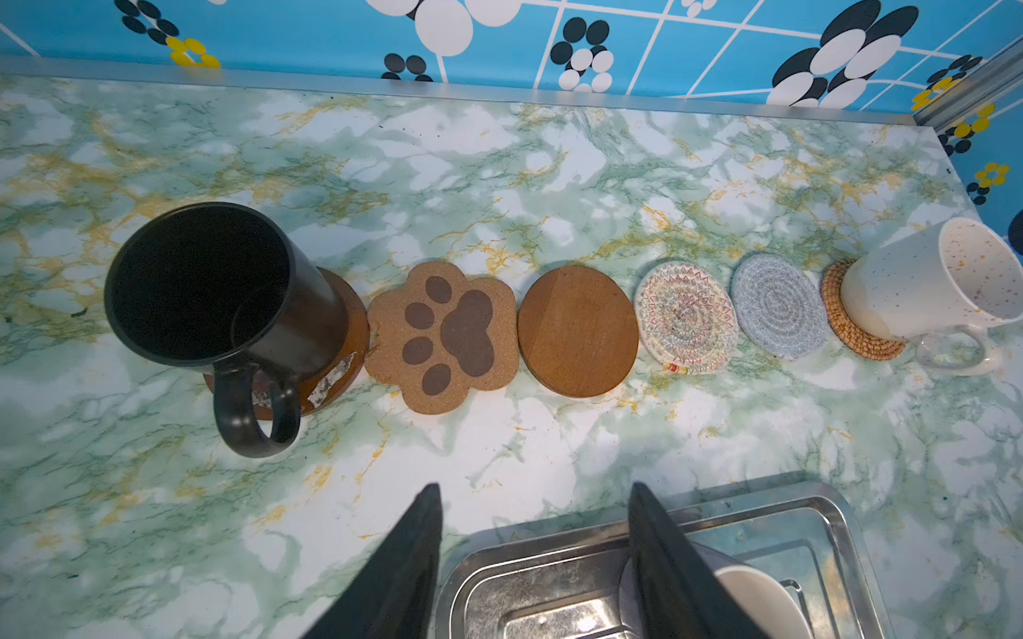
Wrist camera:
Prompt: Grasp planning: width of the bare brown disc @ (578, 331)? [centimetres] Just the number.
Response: 10.9

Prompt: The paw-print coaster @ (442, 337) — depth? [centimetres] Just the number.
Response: 29.6

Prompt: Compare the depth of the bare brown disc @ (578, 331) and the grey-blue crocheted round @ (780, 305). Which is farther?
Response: grey-blue crocheted round

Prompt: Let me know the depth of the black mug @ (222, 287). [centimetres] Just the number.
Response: 23.4

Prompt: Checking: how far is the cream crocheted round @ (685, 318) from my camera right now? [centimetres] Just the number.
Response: 34.1

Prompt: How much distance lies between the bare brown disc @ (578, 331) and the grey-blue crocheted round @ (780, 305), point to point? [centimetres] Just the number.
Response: 21.8

